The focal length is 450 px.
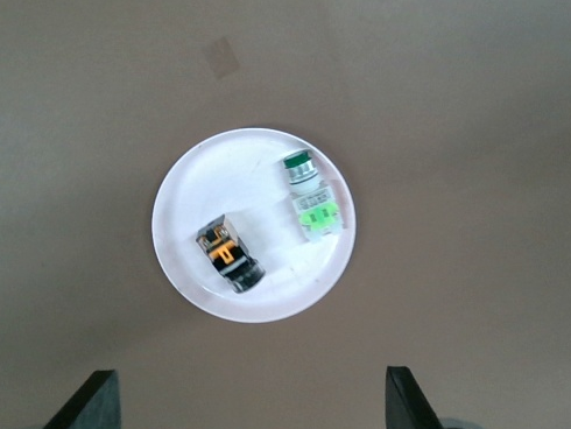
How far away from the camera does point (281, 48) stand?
1.275ft

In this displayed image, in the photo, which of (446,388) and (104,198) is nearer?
(104,198)

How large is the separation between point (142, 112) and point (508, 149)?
34.2 centimetres

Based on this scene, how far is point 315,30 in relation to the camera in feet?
1.271

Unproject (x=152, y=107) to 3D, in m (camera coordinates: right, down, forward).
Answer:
(-0.117, -0.093, 0.392)

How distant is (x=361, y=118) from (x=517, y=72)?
151mm

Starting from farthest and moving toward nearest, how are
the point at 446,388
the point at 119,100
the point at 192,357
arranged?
the point at 446,388, the point at 192,357, the point at 119,100

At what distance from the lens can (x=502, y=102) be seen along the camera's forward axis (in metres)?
0.418

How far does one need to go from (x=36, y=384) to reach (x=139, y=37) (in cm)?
35.0

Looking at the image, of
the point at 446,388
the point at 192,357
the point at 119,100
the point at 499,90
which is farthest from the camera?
the point at 446,388

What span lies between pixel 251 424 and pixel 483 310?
0.897 ft

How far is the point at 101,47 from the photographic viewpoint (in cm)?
37.6

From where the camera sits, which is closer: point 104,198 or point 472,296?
point 104,198

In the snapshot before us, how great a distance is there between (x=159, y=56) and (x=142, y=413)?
1.162 ft

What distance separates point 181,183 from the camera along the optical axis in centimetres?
40.9

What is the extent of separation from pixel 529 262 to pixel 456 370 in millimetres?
138

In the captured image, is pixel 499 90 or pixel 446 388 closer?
pixel 499 90

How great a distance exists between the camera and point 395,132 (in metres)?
0.417

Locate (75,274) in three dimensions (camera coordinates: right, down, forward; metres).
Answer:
(-0.199, 0.057, 0.425)

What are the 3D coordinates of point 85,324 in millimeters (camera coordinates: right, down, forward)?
(-195, 107, 438)

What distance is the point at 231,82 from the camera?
0.393m

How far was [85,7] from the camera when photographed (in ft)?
1.202

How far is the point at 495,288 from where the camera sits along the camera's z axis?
0.468 m
